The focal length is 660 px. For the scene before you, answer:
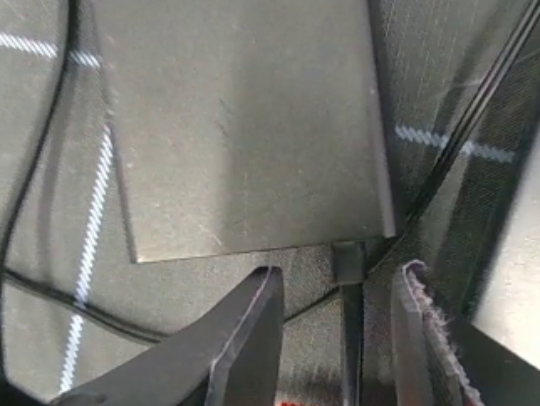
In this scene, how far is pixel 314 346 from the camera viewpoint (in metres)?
0.17

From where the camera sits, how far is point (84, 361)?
0.19 metres

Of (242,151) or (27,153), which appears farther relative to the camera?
(27,153)

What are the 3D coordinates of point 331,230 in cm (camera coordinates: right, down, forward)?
(1.2, 0.5, 13.0)

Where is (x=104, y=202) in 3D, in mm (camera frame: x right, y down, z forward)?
(-43, 0, 179)

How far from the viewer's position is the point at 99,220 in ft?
0.59

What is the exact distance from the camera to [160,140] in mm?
135

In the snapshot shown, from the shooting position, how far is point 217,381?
0.08 metres

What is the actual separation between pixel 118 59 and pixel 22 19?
0.06 m

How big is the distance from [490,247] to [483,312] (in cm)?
1.4

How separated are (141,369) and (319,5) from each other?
0.243 ft

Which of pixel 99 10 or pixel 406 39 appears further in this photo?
pixel 406 39

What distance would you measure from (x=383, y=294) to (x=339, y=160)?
52 mm

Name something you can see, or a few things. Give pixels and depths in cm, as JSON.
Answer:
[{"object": "plain black box", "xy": [227, 20], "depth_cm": 12.8}]

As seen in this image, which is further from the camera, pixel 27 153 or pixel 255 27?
pixel 27 153

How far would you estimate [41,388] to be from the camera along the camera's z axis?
0.627ft

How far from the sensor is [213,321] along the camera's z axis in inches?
4.22

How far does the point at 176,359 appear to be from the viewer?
90 mm
